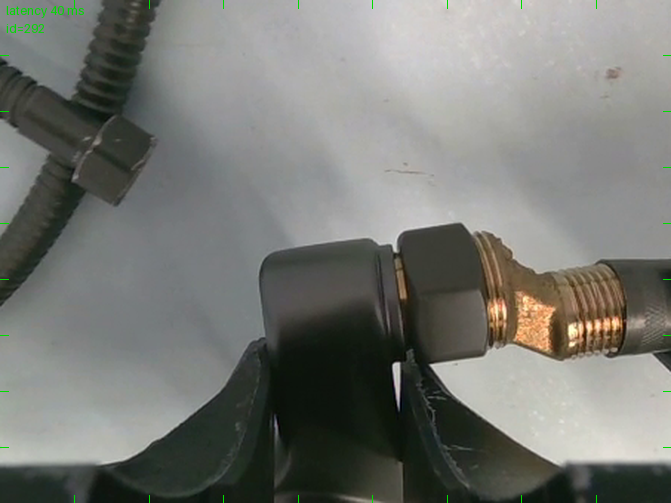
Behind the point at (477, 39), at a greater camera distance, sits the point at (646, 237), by 28 mm.
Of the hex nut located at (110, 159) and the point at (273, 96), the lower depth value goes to the hex nut located at (110, 159).
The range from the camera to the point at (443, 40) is 175 mm.
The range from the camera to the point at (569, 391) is 228 mm.
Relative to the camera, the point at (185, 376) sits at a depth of 214 mm.
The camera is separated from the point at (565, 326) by 117 mm.
